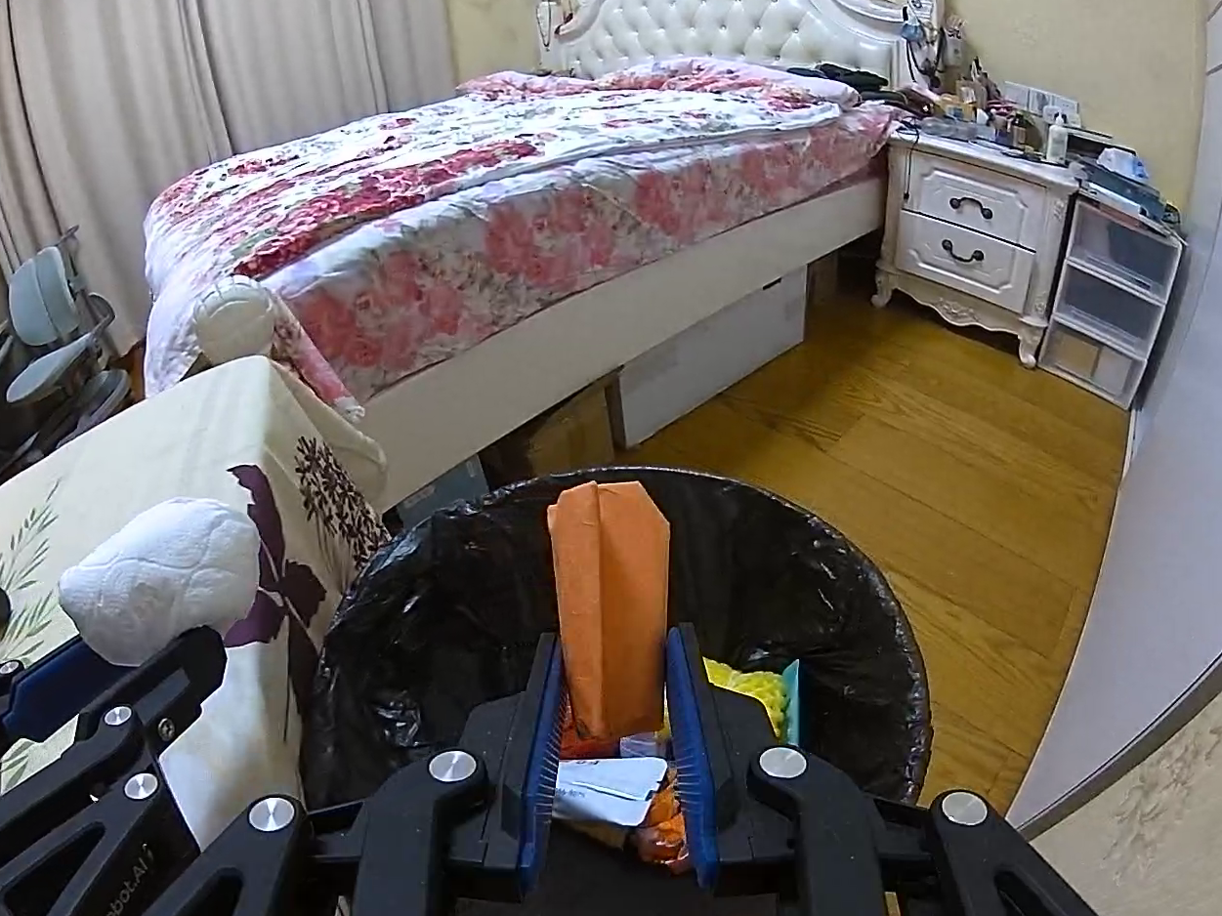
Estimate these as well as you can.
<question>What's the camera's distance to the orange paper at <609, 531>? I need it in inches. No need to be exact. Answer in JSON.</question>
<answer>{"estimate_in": 5}</answer>
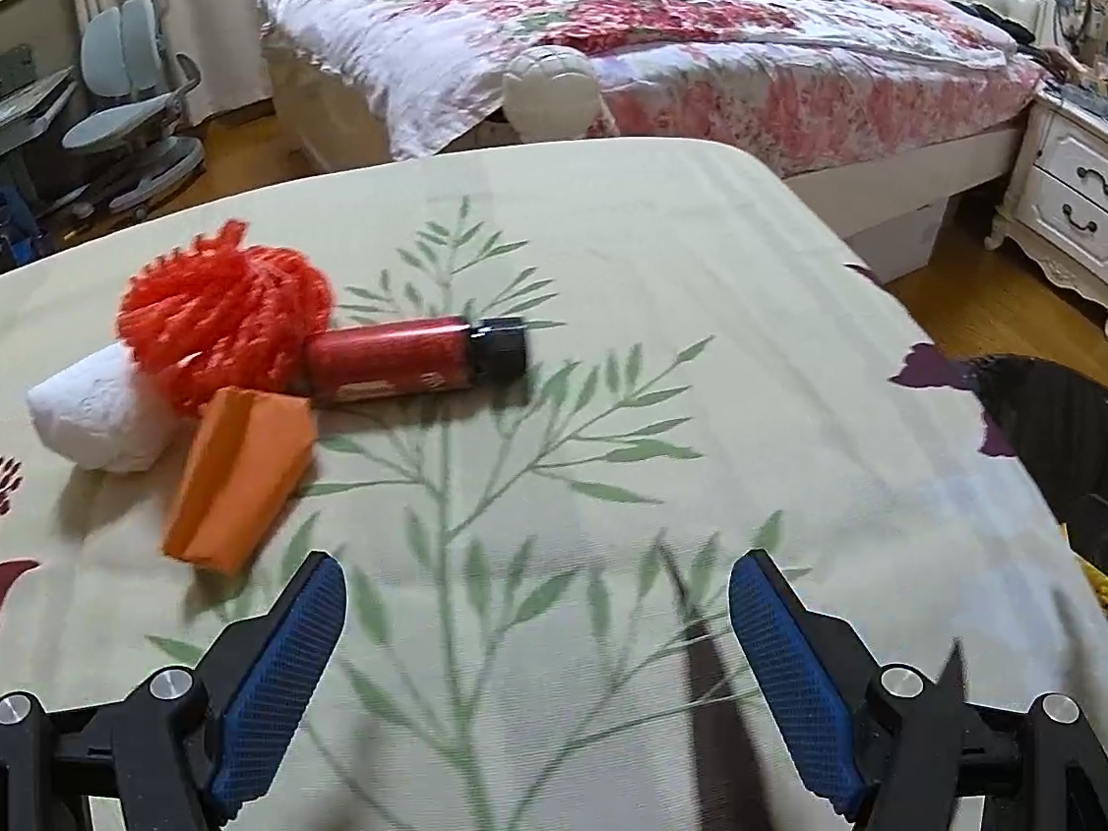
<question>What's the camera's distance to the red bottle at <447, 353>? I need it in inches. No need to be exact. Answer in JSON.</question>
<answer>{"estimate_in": 7}</answer>
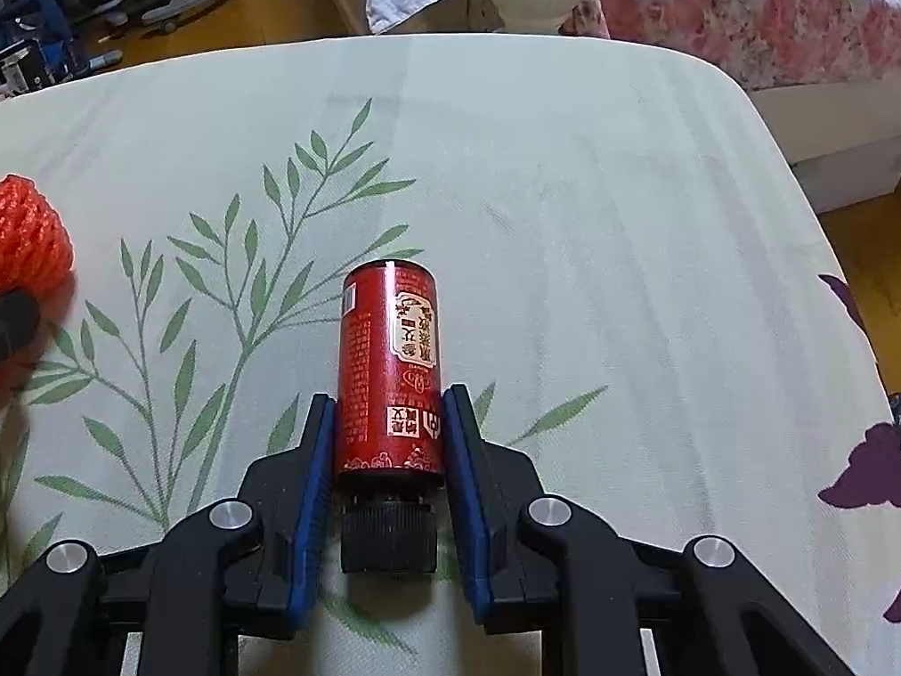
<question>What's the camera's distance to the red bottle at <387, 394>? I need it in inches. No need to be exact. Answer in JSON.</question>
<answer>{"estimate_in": 4}</answer>
